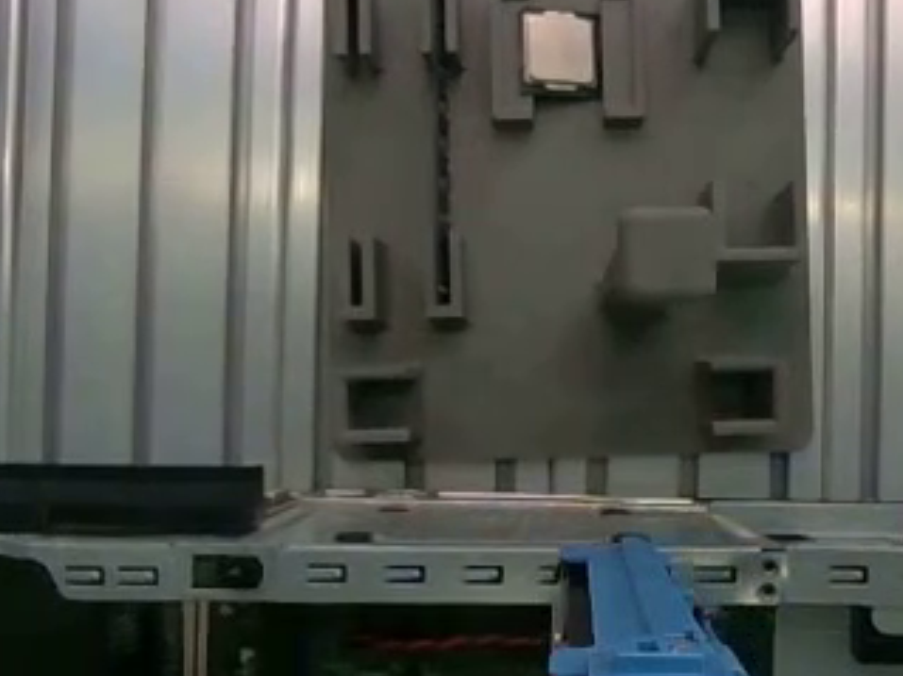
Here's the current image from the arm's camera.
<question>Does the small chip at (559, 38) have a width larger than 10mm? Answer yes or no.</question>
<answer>Yes</answer>
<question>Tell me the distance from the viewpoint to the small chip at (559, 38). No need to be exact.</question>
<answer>Roughly 479mm</answer>
